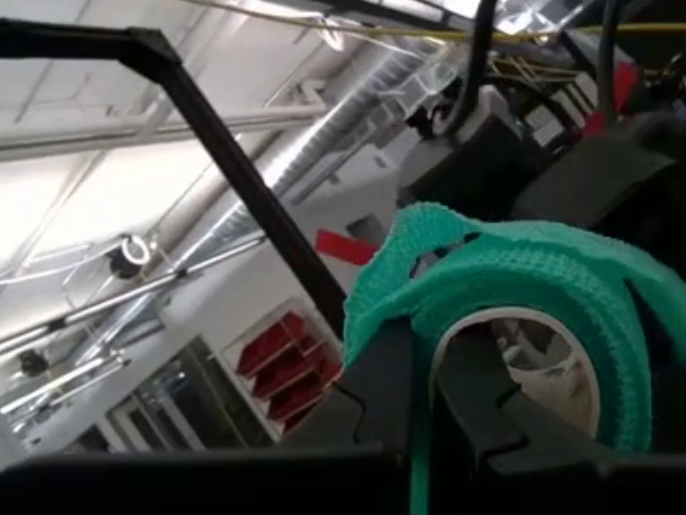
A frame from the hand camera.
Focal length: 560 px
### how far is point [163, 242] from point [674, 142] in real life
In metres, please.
Between point [674, 142] and point [163, 242], the distance is 5.211 m.

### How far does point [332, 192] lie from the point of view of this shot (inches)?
The distance from the camera to point [332, 192] is 208.1 in.

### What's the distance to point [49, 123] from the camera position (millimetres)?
Seen from the camera, point [49, 123] lies at a depth of 2913 mm.

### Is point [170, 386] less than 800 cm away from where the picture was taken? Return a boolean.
True

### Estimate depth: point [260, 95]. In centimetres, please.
From the viewpoint of this photo, point [260, 95] is 426.6 cm away.

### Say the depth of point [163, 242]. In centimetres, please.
Measured from the camera, point [163, 242] is 510.0 cm away.

